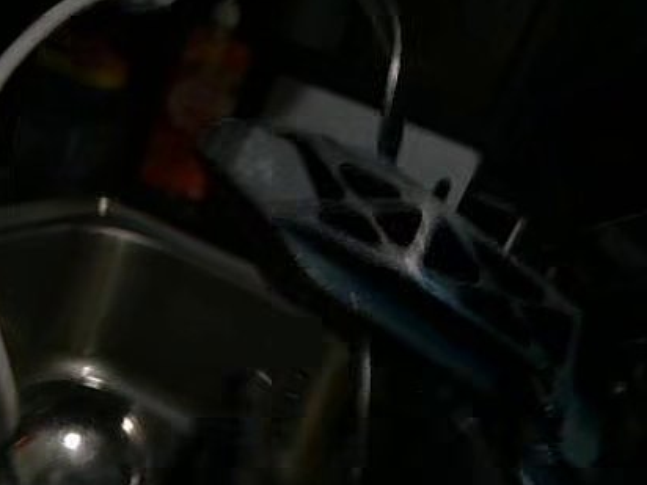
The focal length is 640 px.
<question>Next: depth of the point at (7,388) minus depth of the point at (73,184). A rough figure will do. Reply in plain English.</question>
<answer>Roughly -30 cm.</answer>
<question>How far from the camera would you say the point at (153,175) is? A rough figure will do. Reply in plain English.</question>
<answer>Depth: 71 cm.</answer>
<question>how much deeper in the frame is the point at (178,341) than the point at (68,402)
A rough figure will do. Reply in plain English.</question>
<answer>Roughly 12 cm farther from the camera.</answer>
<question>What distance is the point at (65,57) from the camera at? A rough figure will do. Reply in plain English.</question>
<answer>60 cm or so.</answer>
